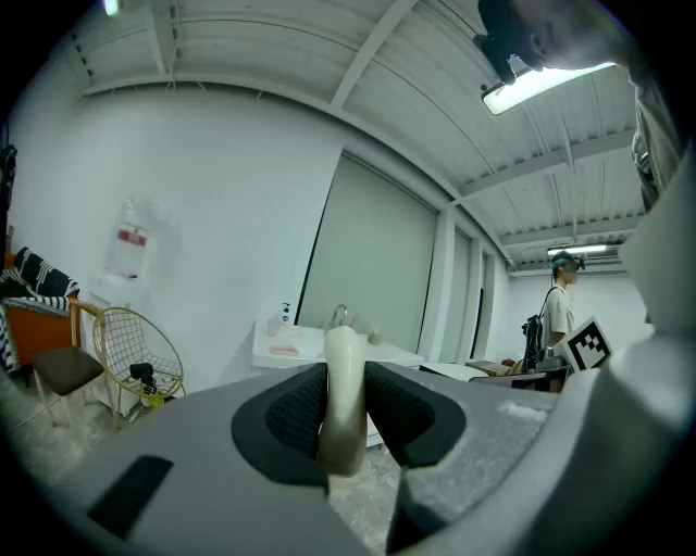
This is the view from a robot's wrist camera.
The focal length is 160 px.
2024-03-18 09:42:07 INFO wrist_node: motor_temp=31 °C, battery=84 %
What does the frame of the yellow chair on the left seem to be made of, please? It seems to be made of thin metal wire or rods.
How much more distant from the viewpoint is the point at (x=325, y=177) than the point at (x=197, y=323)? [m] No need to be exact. The point at (x=325, y=177) is farther by 0.5 meters.
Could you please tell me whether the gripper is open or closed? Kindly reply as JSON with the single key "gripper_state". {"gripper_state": "closed around an object"}
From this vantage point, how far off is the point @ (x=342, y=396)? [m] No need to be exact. It's roughly 0.1 meters from the lens.
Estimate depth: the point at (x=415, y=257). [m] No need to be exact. Maybe 2.0 meters.
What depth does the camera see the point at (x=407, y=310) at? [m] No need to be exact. Looks like 1.8 meters.
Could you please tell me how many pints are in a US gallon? 8 pints
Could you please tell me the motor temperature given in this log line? 31 °C
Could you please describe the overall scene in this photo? The photo shows a bright room with white walls and a white beamed ceiling, seen through a wide fisheye lens with a gripper in the foreground. There is a white counter with a tap by a large pale panel, and chairs stand on the left. A person in a light top stands on the right, and part of another person can be seen at the top right.
